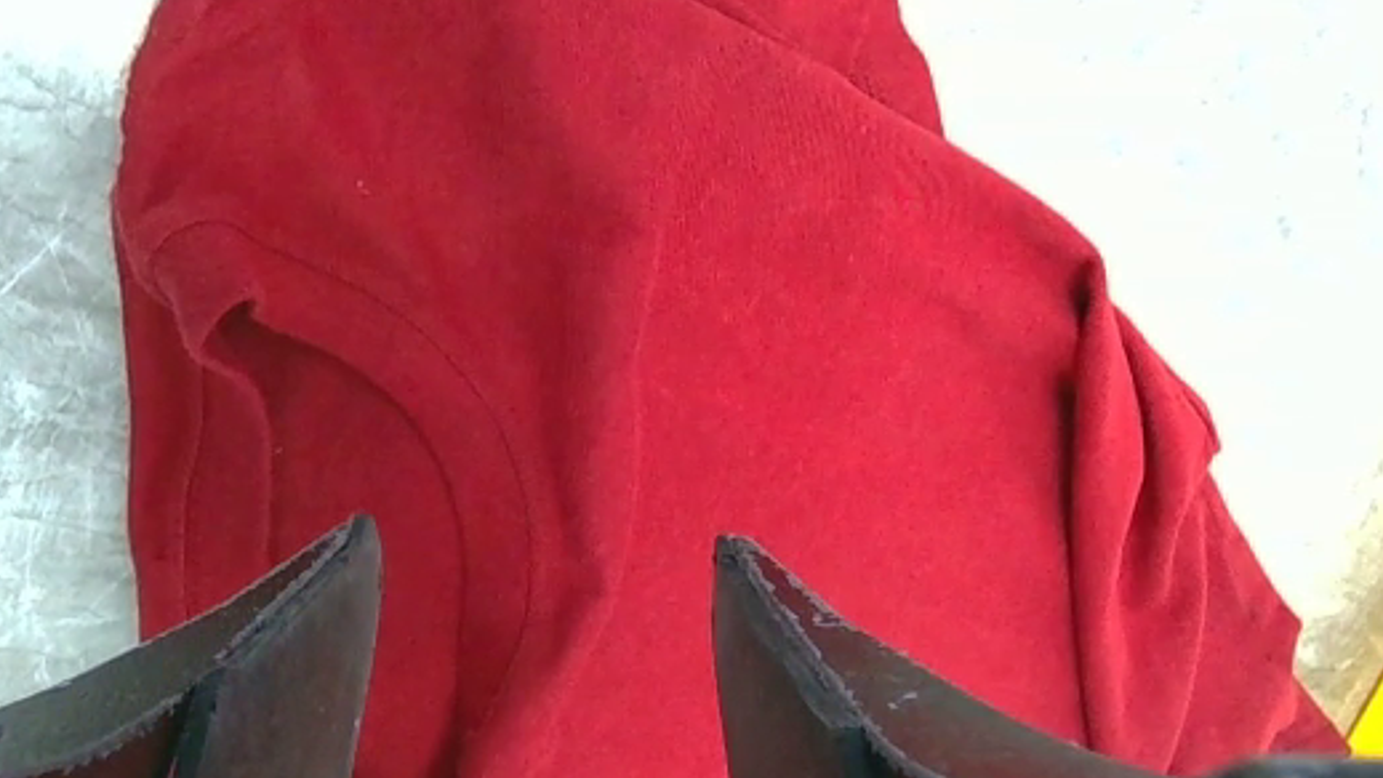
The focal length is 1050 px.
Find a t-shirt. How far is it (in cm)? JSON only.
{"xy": [550, 249], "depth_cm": 26.0}
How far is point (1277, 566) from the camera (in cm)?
49.9
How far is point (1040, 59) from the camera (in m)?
0.339
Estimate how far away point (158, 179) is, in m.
0.210
